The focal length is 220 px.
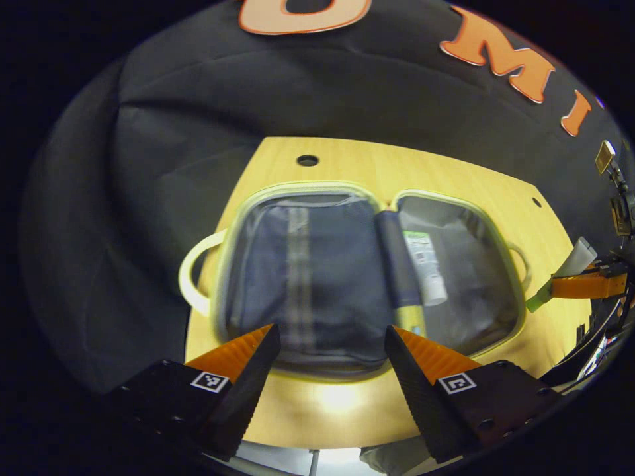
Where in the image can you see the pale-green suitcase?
(221,264)

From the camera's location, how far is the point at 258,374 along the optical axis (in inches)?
3.72

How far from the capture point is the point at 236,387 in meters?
0.067

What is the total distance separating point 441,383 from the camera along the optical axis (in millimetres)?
57

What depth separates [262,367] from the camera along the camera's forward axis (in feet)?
0.341

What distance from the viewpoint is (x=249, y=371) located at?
84mm

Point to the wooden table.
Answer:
(340, 403)

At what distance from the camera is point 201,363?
0.081m

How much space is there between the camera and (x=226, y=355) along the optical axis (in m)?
0.095

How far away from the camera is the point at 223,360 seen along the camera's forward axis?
8.9 cm
